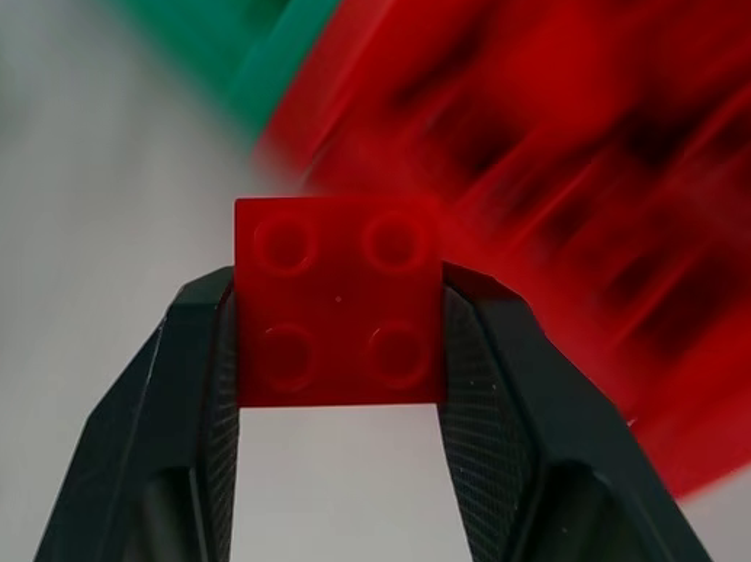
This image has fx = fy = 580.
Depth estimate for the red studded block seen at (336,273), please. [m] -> The camera is 0.086 metres from the red studded block seen at (336,273).
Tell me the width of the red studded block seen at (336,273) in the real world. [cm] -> About 3.0 centimetres across.
